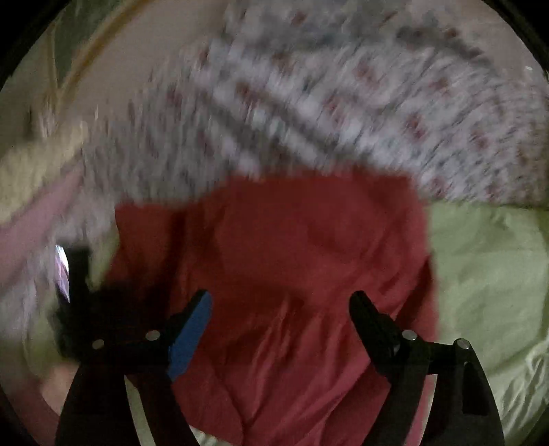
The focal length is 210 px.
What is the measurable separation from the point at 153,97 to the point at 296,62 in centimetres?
28.6

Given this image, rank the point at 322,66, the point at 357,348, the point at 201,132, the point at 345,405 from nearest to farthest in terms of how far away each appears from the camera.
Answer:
1. the point at 345,405
2. the point at 357,348
3. the point at 322,66
4. the point at 201,132

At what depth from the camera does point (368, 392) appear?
0.444ft

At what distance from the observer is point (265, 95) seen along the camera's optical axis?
28.0cm

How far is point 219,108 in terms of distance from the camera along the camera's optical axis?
30.2 centimetres

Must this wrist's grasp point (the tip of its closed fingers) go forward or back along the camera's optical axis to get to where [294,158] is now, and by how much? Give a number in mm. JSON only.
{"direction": "forward", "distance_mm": 207}

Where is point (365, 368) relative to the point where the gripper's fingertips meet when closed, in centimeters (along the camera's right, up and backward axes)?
(8.0, -8.8, -2.7)

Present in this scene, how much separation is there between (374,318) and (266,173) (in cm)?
33.2

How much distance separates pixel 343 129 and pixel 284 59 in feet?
0.521

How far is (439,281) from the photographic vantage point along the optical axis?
0.212 meters

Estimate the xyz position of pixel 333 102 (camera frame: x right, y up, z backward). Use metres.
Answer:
(0.086, 0.208, -0.275)

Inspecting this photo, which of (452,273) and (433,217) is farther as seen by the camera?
(433,217)

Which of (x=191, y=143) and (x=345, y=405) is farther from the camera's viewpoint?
(x=191, y=143)

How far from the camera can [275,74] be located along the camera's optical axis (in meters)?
0.268

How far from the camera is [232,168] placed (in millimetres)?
378

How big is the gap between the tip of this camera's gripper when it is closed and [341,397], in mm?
122

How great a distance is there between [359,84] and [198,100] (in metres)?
0.273

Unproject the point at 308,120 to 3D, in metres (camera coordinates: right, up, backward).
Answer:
(0.045, 0.176, -0.288)

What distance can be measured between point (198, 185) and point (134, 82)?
1.099ft

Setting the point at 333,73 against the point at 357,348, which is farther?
the point at 333,73

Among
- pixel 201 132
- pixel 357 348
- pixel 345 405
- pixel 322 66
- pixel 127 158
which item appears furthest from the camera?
pixel 127 158

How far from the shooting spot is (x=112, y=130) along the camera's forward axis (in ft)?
1.228

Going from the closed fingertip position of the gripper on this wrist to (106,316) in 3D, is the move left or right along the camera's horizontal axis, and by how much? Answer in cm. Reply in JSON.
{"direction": "left", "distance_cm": 18.9}

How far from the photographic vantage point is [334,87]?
26.5cm

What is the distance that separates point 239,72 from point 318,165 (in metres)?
0.211

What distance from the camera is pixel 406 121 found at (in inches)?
10.29

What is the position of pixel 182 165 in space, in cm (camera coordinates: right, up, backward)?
(-20.3, 14.5, -39.3)
